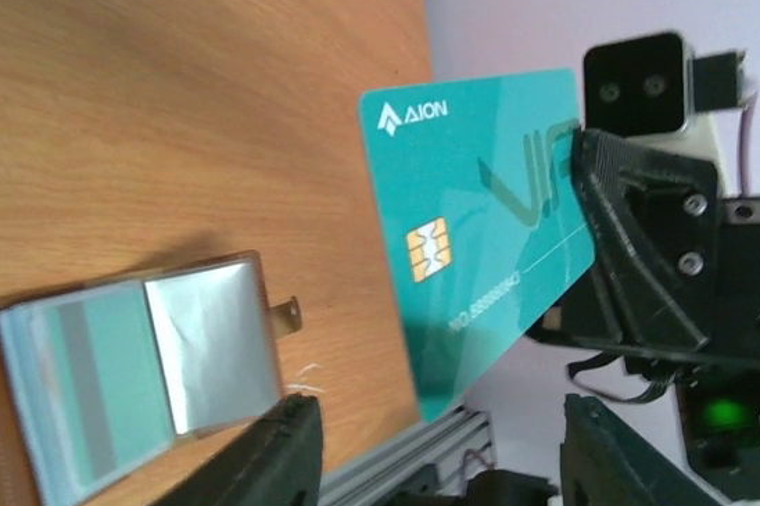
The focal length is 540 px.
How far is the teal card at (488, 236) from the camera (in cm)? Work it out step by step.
True size ≈ 5.1 cm
Opposite edges: (465, 81), (506, 348)
Size in the image = √((506 − 465)² + (348 − 81)²) = 270 px
Depth = focal length × true size / size in the image = 540 × 5.1 / 270 = 10.2 cm
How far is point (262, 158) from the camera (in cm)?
42.2
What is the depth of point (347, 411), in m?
0.474
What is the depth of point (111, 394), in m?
0.267
